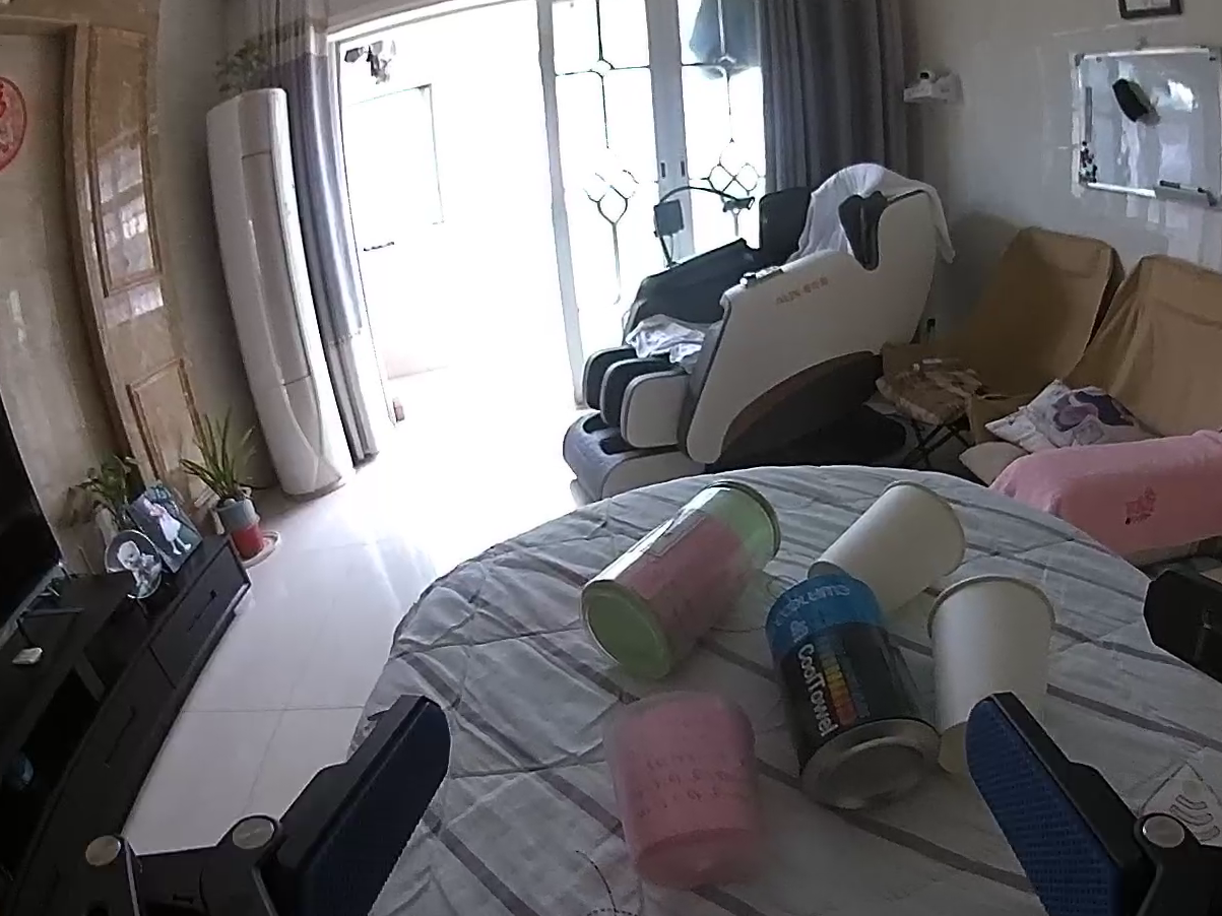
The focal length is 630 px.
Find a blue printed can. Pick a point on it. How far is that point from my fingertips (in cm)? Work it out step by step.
Where the fingertips would meet: pixel (702, 682), depth ≈ 13.1 cm
Blue printed can: pixel (866, 745), depth ≈ 23.8 cm
Ahead = object depth - fingertip depth = 23.8 - 13.1 = 10.7 cm
Right of the fingertips ≈ 6.7 cm
Down from the fingertips ≈ 5.8 cm
Distance = √(ahead² + right² + down²) = √(10.7² + 6.7² + 5.8²) = 13.9 cm
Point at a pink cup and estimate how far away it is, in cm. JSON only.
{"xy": [680, 749], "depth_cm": 23.5}
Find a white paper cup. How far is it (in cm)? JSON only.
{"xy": [990, 627], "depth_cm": 28.0}
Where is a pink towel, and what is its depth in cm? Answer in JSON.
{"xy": [1165, 494], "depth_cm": 84.5}
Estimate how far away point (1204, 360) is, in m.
1.050
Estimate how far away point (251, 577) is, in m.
1.722
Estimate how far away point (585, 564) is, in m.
0.444
